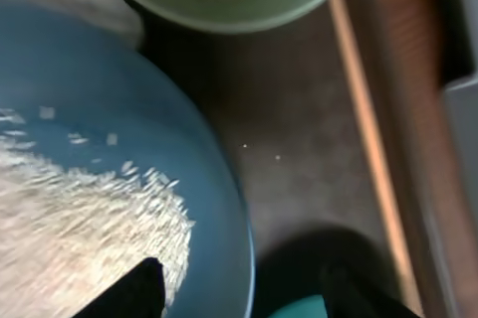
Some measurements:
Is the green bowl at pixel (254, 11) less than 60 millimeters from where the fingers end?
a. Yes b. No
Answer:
b.
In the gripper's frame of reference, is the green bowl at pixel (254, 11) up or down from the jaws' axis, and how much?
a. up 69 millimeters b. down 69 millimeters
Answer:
a.
